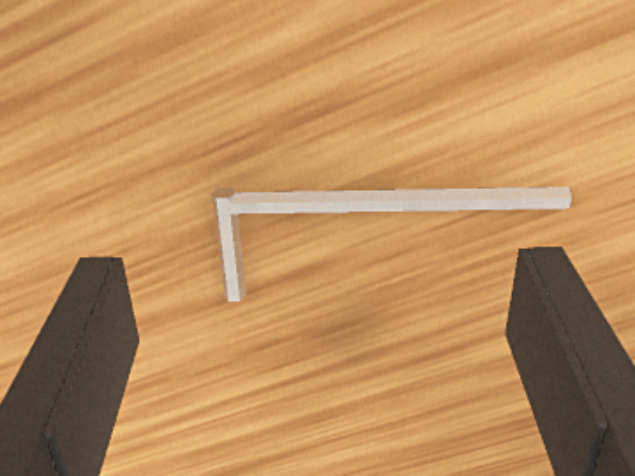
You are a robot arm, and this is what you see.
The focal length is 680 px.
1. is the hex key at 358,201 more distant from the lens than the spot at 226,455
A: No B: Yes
A
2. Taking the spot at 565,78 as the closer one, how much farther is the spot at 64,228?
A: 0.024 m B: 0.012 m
A
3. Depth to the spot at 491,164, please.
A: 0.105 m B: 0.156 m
B
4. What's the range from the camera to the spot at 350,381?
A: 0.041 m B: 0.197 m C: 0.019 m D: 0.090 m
B
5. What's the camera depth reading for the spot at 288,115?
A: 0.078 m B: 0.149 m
B
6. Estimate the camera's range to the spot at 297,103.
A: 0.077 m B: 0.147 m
B
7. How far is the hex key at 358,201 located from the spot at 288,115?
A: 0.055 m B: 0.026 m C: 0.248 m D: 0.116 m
B
